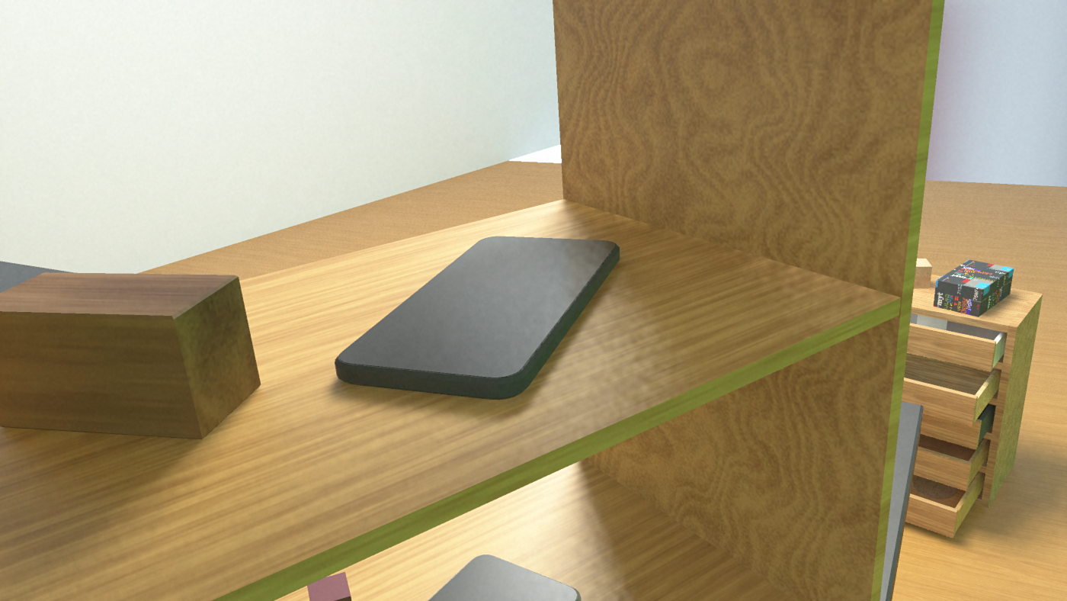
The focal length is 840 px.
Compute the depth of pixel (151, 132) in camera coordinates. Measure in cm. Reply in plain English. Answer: About 367cm from the camera.
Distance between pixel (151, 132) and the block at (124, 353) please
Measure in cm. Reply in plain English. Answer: About 381cm apart.
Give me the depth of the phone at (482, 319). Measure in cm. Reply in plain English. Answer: It's 33cm away.
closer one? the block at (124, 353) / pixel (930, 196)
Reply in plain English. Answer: The block at (124, 353) is closest.
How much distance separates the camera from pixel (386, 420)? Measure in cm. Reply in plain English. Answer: Somewhere near 28cm.
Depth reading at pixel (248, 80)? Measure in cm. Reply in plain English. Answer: I'd say 396cm.
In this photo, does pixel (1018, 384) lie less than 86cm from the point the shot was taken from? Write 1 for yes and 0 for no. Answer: 0
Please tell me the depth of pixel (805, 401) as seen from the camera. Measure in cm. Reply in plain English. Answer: The depth is 40cm.
